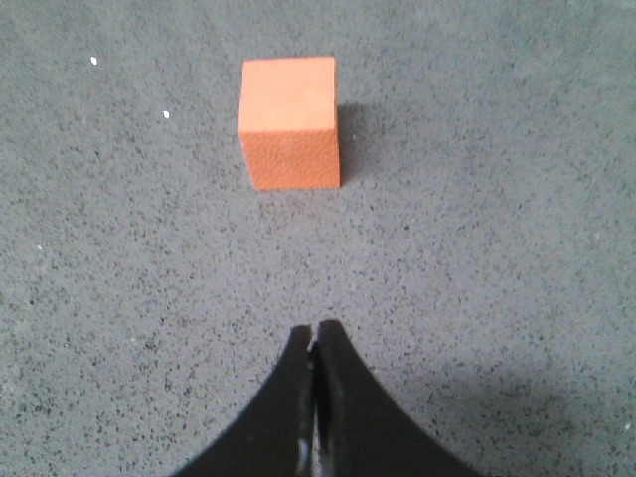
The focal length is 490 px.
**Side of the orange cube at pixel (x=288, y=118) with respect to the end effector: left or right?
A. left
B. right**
A

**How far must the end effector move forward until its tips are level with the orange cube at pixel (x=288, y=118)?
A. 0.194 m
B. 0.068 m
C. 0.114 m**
A

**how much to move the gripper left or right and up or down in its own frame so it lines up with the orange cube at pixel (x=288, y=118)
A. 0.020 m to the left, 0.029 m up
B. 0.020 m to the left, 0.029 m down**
A

